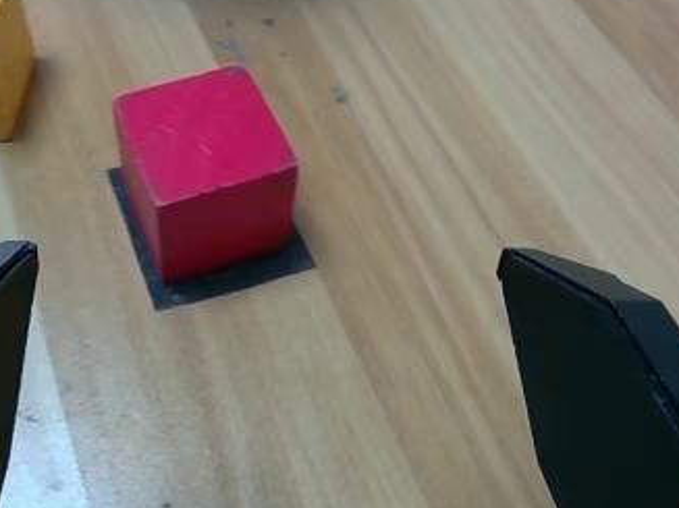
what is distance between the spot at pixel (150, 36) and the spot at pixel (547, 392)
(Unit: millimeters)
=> 214
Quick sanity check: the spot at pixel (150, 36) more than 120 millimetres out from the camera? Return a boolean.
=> True
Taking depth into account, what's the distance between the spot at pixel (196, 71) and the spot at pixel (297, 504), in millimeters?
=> 151
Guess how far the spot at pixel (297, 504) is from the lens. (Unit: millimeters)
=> 206
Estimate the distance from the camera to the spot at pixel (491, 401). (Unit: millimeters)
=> 229
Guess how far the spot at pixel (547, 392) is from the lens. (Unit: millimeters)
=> 121
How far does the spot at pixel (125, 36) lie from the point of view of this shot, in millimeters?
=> 284
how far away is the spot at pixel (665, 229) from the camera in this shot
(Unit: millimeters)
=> 268
